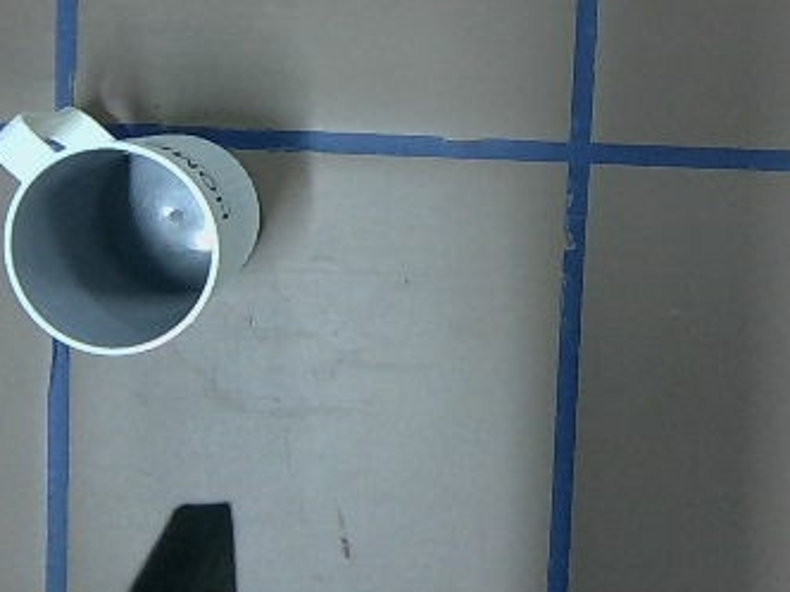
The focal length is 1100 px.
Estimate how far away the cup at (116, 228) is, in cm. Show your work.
Actual span ~ 11.2 cm
Edges: (5, 242), (258, 211)
Apparent span = sqrt((258 - 5)**2 + (242 - 211)**2) = 255 px
Depth = focal length * actual span / apparent span = 1100 * 11.2 / 255 = 48.3 cm
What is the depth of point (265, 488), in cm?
53.3
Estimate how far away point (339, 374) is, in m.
0.530
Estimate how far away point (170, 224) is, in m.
0.527
